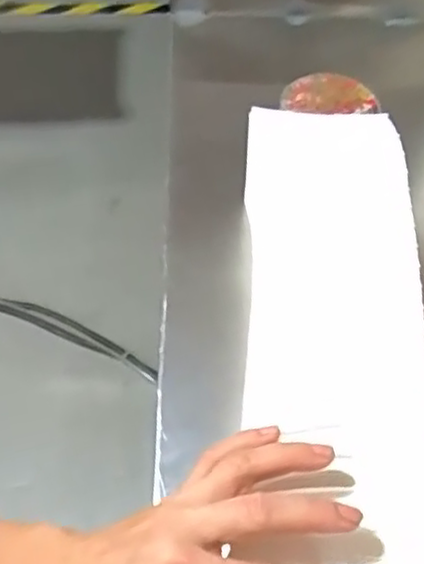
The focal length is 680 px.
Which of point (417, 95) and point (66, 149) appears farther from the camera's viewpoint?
point (66, 149)

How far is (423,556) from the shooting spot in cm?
34.1

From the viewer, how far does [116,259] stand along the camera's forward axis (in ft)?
5.40

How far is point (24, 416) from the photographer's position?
4.732 feet

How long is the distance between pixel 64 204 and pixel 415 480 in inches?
58.95

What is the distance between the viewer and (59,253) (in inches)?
66.46

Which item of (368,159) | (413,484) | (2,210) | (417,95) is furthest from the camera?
(2,210)

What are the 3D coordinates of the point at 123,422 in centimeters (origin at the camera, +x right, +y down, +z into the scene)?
(-17.5, 28.3, 142.9)

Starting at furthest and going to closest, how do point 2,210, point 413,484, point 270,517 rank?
point 2,210 > point 413,484 > point 270,517

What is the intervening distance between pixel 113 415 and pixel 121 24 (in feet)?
4.66

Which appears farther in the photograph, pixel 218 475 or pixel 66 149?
pixel 66 149

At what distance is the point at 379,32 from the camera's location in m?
0.82

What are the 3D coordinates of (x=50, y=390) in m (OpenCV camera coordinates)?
(-0.325, 0.221, 1.466)

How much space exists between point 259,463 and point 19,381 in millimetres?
1206

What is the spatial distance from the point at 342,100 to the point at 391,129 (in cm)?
7.7

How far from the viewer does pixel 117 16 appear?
2.33 metres

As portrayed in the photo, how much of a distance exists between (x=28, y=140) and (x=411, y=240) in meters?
1.63

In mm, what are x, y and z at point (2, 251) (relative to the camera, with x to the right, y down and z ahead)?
(-495, -75, 1722)

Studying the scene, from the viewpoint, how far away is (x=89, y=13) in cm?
237.6

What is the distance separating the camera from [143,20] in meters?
2.27

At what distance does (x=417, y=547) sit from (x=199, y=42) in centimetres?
66.7

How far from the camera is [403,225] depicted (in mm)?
475
